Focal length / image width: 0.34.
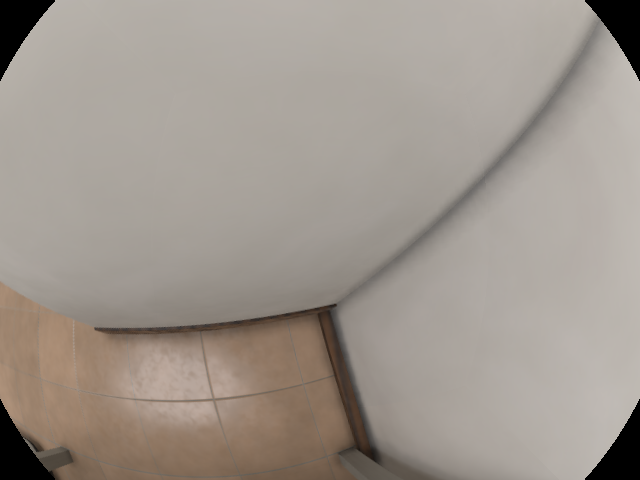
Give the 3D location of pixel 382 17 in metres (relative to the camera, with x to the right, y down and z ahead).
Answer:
(0.030, -0.107, 0.060)

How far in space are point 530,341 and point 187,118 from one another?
0.39 metres

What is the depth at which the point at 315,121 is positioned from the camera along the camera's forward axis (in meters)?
0.11

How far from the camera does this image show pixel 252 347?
0.61 m

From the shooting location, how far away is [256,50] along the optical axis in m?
0.07

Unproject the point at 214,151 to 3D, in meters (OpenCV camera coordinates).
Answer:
(-0.064, -0.053, 0.111)

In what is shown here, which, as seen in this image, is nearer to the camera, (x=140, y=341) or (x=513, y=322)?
(x=513, y=322)

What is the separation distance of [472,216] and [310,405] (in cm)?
69.8

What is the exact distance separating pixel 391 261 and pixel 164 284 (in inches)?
16.01

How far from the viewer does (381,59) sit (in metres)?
0.08

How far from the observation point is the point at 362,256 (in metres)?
0.34

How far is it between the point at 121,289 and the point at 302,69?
364 mm

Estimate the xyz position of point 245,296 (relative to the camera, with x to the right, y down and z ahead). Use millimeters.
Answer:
(-139, 106, 377)

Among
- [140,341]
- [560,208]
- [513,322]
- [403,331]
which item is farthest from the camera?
[140,341]

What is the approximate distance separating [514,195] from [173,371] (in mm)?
901

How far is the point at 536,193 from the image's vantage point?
14.9cm

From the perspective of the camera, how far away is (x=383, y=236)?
0.29 meters

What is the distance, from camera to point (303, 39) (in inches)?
2.69

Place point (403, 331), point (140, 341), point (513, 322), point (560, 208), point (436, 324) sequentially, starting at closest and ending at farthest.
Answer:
point (560, 208) → point (513, 322) → point (436, 324) → point (403, 331) → point (140, 341)

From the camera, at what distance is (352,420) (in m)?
0.53

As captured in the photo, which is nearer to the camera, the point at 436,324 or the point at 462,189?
the point at 462,189

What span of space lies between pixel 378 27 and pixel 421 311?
39.5 centimetres

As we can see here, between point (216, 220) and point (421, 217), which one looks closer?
point (216, 220)
